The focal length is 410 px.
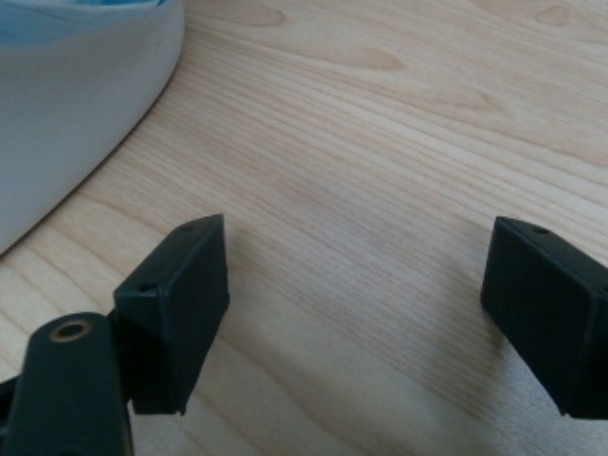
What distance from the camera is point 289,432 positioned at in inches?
3.61

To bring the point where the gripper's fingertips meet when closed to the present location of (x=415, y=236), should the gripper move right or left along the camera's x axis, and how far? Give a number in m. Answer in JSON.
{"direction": "right", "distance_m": 0.019}

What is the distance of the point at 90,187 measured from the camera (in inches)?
5.00

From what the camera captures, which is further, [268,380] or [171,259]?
[268,380]

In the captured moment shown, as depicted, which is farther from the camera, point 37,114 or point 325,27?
point 325,27

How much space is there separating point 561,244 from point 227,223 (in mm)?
82

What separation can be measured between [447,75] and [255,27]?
0.247 feet

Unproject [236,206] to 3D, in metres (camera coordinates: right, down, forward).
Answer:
(-0.020, -0.006, 0.121)

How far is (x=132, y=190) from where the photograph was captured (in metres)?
0.13

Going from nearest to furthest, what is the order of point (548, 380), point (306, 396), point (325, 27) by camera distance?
point (548, 380) → point (306, 396) → point (325, 27)

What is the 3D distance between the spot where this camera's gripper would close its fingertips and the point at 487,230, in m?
0.04

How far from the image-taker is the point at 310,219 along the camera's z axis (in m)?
0.12

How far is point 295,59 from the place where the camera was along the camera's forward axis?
0.15 meters

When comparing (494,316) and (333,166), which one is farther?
(333,166)

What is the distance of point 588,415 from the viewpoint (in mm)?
67

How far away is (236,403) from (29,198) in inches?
3.03

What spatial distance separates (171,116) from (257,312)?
7.5 centimetres

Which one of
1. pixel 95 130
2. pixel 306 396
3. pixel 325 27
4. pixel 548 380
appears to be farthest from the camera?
pixel 325 27

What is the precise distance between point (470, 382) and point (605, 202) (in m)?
0.07

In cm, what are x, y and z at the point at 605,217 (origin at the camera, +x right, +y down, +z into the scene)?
(8.6, -0.3, 11.5)

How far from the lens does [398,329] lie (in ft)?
0.34

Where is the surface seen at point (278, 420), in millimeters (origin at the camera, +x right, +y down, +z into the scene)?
(-6, 43, 93)

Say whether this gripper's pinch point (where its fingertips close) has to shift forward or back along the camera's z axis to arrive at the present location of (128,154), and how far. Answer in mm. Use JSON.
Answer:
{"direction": "forward", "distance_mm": 20}

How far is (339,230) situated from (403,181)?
0.03 meters

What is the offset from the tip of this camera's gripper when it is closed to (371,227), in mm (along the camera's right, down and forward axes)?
(7, -7, 4)

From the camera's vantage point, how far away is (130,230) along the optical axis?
11.9cm

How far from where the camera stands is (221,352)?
3.98 inches
